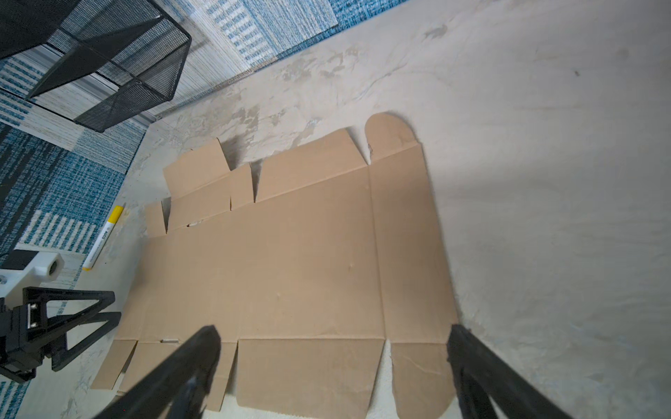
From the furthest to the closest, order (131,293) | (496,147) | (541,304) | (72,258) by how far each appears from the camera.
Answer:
(72,258), (131,293), (496,147), (541,304)

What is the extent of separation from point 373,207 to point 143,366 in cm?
34.9

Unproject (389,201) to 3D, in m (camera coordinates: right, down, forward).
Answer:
(0.051, -0.004, 0.209)

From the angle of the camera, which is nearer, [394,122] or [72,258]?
[394,122]

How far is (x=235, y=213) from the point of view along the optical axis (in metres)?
0.316

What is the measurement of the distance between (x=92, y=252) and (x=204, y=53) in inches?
17.97

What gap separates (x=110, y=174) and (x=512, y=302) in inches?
34.05

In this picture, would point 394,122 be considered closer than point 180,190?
Yes

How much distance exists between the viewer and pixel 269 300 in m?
0.238

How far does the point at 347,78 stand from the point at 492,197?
21.4 centimetres

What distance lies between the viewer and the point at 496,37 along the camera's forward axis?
21.3 centimetres

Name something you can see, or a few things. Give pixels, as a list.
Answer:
- black wire-mesh rack (123, 105)

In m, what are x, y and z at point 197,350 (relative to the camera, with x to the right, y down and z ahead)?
(-0.047, 0.047, 0.082)

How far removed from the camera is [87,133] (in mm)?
595

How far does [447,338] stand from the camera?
0.156 m

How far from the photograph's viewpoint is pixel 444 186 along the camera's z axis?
190mm

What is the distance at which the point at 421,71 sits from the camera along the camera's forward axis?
0.241 m

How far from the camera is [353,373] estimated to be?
6.94 inches
